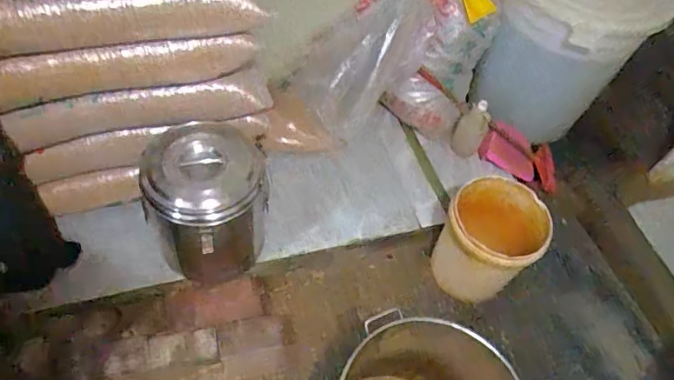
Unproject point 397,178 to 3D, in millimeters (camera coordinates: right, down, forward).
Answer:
(222, -42, 1880)

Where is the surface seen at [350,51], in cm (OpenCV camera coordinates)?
(5.3, -52.4, 192.7)

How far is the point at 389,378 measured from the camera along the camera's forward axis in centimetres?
151.8

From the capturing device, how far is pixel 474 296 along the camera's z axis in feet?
5.550

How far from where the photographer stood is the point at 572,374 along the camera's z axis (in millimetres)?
1650

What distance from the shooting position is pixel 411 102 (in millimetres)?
1985

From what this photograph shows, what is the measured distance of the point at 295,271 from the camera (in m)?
1.697

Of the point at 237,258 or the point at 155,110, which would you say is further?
the point at 237,258

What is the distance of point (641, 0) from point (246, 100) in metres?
1.472

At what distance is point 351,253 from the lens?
1.724m

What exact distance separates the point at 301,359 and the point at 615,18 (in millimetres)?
1676

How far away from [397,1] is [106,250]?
1.323 m

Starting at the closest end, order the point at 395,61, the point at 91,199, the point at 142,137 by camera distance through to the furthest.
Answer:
the point at 142,137 < the point at 91,199 < the point at 395,61

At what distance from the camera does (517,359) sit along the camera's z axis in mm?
1696

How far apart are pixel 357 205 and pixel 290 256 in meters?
0.318

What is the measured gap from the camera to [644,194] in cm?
217.5

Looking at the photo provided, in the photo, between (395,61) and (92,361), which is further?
(395,61)

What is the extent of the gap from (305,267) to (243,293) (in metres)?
0.220

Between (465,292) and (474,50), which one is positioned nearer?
(465,292)

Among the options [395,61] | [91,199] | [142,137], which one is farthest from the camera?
[395,61]

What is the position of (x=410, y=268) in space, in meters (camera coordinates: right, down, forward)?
(0.251, 0.266, 1.728)

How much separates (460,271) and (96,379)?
1.157m

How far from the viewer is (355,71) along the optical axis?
1.891m
